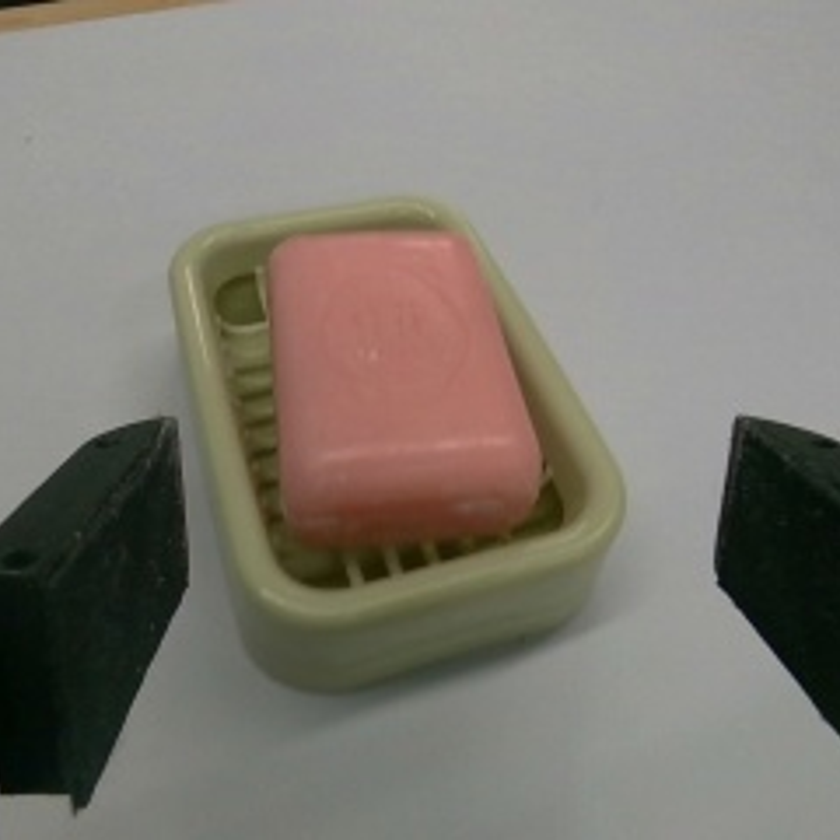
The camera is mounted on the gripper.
A gripper closing on the soap needs an opening of about 53 millimetres.
The distance between the lens and the ribbed dish is 150 millimetres.
